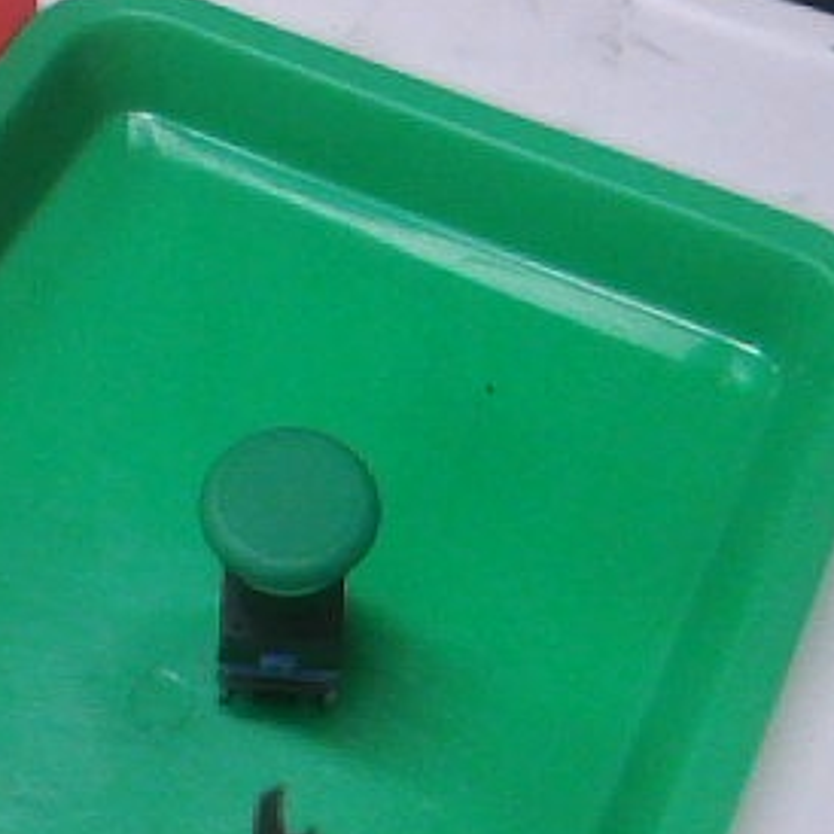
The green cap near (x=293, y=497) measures 4 cm across.
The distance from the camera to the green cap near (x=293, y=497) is 31 cm.
